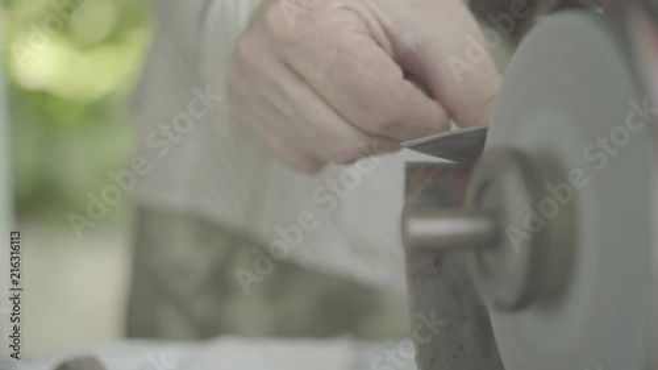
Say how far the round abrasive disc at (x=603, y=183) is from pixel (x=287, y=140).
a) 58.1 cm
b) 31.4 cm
b
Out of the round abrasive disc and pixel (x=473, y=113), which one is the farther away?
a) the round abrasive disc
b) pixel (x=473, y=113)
b
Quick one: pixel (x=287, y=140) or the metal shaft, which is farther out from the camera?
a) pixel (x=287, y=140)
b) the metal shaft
a
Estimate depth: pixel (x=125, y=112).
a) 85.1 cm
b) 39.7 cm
a
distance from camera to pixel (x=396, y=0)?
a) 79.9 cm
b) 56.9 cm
a
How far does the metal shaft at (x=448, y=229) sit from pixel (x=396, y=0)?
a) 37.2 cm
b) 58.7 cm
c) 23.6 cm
c
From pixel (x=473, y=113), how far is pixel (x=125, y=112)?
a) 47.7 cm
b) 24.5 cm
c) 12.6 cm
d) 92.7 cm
b
